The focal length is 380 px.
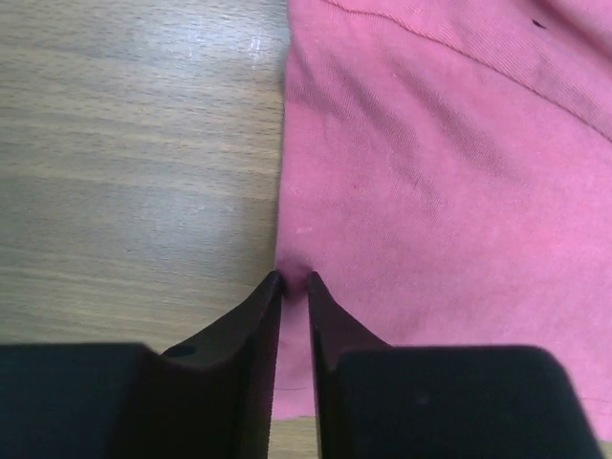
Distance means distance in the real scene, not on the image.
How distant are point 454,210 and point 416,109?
0.137 feet

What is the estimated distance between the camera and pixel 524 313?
16.4 centimetres

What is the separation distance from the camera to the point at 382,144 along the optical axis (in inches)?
5.34

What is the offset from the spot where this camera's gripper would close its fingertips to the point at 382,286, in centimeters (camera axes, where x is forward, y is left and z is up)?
(0.7, -3.7, -0.3)

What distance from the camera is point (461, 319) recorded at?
16.4 cm

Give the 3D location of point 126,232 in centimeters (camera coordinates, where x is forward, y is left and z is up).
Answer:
(14.4, 7.0, 0.0)

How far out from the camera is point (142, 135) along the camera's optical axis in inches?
5.20

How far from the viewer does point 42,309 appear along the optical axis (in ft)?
0.504

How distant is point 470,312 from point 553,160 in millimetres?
70

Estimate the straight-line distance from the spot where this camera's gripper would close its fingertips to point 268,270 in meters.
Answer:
0.011

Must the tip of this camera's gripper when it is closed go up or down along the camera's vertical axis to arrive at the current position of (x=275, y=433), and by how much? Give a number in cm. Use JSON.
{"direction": "down", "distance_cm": 7.9}

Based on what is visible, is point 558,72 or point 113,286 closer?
point 558,72

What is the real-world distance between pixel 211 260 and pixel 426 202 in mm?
87

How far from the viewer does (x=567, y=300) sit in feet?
0.532

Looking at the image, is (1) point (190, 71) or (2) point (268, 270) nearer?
(1) point (190, 71)

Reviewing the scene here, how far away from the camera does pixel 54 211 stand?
0.140 m

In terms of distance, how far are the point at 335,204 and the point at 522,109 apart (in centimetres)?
7.5

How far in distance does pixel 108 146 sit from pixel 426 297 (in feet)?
0.451

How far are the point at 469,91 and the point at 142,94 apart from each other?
0.114 metres

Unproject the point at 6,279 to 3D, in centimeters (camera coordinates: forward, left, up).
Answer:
(14.8, 12.1, -1.8)

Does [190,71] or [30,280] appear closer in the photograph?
[190,71]

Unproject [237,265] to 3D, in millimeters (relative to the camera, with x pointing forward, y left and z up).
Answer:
(151, 29, -13)

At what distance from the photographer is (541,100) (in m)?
0.133

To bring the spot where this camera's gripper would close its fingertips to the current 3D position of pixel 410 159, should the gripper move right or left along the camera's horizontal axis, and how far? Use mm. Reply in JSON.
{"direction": "right", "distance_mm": 44}

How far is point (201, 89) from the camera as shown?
128mm
